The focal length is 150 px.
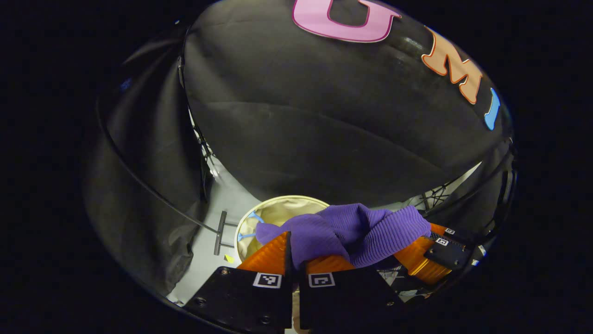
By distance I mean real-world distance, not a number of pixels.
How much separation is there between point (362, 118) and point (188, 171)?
72.5 centimetres

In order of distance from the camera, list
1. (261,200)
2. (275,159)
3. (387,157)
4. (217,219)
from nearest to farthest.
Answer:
(387,157) < (275,159) < (217,219) < (261,200)

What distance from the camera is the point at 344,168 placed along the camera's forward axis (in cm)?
58.2

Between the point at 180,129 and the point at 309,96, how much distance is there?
49.9 cm

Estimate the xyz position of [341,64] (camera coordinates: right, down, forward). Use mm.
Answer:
(107, -291, 259)

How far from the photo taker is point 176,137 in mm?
419

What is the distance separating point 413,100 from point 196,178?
0.94 m

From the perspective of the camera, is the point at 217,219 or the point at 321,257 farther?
the point at 217,219

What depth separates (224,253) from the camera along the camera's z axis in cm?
71.7

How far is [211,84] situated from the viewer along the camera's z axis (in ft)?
1.12

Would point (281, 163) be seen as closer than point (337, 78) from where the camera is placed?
No

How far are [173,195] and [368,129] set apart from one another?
0.80m

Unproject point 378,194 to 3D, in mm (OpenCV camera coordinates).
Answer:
(428, 144, 686)

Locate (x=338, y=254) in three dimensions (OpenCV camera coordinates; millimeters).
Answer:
(36, 81, 103)

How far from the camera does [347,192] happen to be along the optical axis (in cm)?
73.2

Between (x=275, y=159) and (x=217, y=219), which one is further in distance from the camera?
(x=217, y=219)

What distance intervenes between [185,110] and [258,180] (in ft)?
1.80

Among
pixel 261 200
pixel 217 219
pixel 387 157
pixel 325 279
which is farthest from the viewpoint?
pixel 261 200

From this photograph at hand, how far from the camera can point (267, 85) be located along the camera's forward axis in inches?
13.41

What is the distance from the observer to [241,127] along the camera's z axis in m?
0.48

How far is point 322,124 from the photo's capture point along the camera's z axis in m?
0.43

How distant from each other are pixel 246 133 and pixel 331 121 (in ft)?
0.99

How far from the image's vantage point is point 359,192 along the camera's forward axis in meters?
0.71
